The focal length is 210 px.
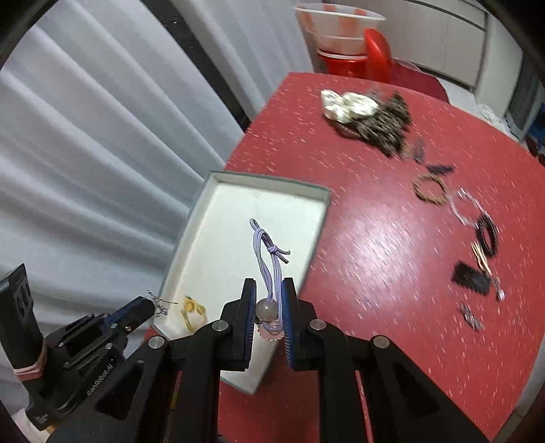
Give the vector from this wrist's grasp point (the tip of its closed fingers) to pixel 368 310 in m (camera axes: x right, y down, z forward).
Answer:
(0.126, 0.060, 0.098)

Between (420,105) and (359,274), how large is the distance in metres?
0.368

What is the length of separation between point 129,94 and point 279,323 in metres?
0.470

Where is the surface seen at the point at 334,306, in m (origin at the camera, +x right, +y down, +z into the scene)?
(0.086, 0.093, 0.244)

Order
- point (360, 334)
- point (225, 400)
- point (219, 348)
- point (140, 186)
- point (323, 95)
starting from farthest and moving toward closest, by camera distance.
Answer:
point (140, 186), point (323, 95), point (225, 400), point (360, 334), point (219, 348)

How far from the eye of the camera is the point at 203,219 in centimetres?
35.6

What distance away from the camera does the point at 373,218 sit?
0.850 ft

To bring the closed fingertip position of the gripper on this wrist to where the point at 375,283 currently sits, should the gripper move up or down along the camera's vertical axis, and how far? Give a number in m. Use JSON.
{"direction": "down", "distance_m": 0.027}

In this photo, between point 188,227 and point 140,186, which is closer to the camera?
point 188,227

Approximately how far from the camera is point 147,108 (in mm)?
334

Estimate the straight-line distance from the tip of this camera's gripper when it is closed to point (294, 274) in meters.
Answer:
0.149

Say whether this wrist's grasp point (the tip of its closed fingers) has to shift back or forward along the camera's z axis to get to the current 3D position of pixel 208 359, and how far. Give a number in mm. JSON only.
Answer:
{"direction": "back", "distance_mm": 72}

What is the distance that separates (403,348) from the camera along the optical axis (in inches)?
7.59

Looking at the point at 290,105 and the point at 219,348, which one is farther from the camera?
the point at 290,105

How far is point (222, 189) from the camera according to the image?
14.17 inches

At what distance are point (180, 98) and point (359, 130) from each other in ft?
1.300

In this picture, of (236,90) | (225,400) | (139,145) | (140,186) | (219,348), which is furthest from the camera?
(236,90)

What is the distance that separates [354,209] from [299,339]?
0.791 feet

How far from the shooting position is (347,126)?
30.0cm

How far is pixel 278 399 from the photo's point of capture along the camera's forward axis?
0.224 m

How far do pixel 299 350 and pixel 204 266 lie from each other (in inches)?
11.13

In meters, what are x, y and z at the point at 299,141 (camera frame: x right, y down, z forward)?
(0.058, -0.159, 0.340)

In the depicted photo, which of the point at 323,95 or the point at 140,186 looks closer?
the point at 323,95

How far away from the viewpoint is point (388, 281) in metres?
0.229

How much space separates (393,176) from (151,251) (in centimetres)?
57.6

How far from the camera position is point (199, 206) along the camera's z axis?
347mm

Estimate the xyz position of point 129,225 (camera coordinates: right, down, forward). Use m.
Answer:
(-0.341, -0.018, 0.441)
